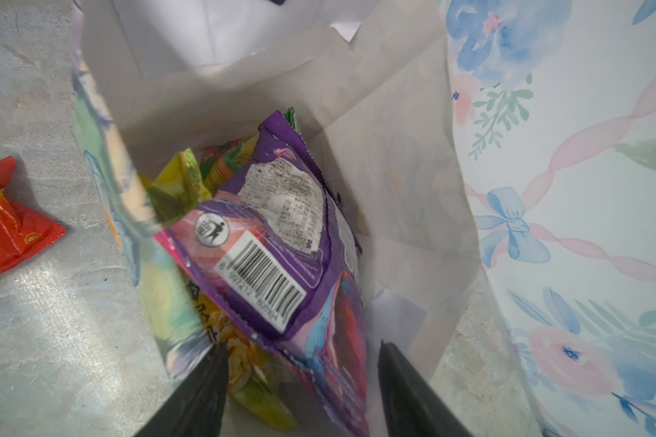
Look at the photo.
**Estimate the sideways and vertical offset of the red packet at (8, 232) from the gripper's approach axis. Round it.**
Move the gripper 29 cm to the left and 4 cm down.

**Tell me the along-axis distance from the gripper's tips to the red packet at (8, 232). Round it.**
15 cm along the approach axis.

